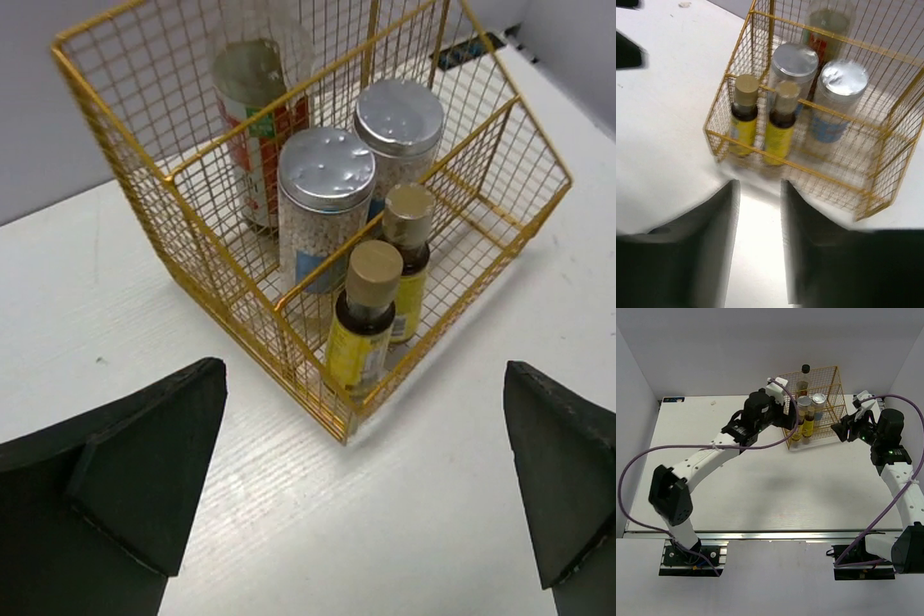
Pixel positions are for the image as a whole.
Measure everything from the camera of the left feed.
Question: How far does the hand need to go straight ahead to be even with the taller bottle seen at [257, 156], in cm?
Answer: 21.4 cm or so.

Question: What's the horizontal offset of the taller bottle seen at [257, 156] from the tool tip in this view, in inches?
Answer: Best guess: 3.1 in to the left.

